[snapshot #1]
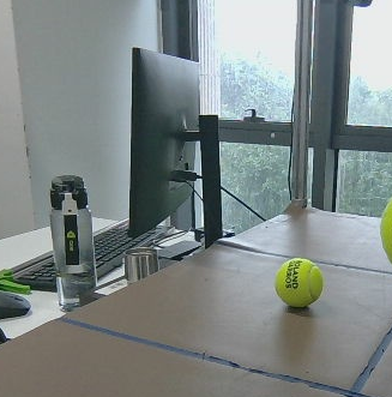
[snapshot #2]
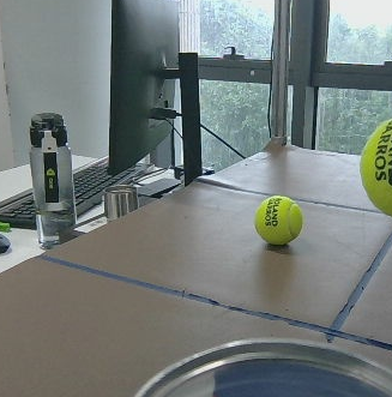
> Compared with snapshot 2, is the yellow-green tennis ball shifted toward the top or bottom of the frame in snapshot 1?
Bottom.
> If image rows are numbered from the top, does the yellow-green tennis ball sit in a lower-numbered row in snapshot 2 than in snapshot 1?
Yes.
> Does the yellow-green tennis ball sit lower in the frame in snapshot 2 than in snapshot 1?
No.
